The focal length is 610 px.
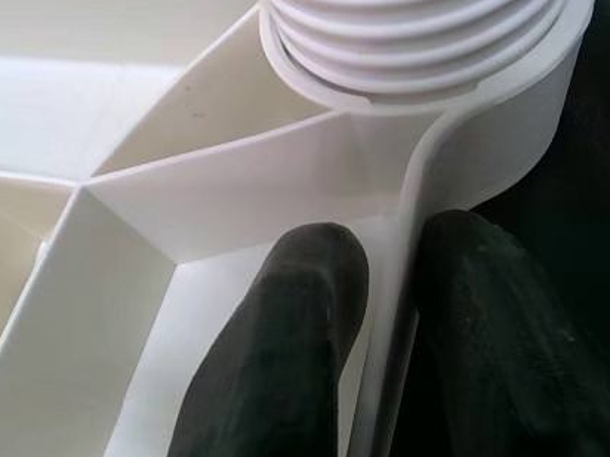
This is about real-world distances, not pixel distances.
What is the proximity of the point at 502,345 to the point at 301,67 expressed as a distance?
6.3 centimetres

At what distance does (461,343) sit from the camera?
0.233ft

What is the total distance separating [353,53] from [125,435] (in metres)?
0.098

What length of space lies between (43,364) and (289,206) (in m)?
0.058

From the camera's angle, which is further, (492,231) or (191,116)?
(191,116)

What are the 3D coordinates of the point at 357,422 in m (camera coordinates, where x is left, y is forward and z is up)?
(-0.007, 0.081, -0.026)

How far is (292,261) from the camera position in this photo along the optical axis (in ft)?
0.260

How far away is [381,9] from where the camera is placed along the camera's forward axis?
7.9 cm

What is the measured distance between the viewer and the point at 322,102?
107 mm

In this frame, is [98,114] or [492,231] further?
[98,114]

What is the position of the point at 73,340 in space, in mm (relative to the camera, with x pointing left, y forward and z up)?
(48, 129, -23)

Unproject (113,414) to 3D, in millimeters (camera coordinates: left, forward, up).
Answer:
(43, 139, -41)

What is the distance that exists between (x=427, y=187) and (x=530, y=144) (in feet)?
0.094

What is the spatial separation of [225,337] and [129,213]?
76 mm

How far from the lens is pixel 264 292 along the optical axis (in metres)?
0.072

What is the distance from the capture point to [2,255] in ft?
0.507

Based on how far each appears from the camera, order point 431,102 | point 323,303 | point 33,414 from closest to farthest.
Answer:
point 323,303
point 431,102
point 33,414

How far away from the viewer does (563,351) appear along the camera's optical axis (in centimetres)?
6.1

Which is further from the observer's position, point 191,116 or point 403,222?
point 191,116

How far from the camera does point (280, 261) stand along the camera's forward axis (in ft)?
0.264

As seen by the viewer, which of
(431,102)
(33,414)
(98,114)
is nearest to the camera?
(431,102)

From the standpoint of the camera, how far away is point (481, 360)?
0.214ft

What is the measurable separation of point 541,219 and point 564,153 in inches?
0.74
